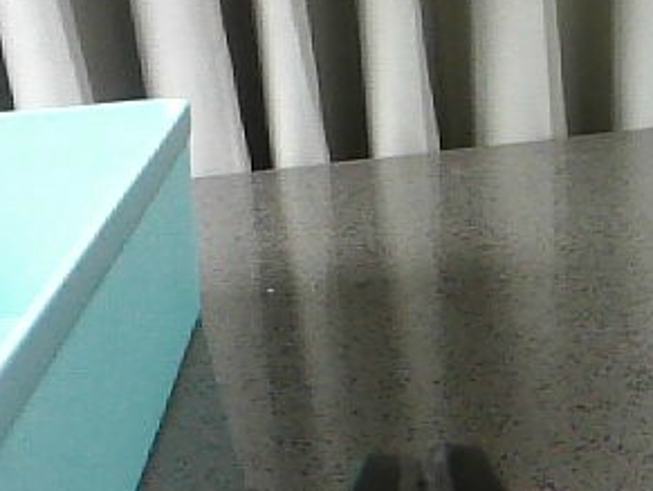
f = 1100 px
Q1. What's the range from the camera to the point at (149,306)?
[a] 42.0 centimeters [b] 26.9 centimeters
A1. [a] 42.0 centimeters

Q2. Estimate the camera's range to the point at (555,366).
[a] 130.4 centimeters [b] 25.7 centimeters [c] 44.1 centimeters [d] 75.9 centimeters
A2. [c] 44.1 centimeters

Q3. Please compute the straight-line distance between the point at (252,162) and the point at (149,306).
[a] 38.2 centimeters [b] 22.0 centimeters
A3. [a] 38.2 centimeters

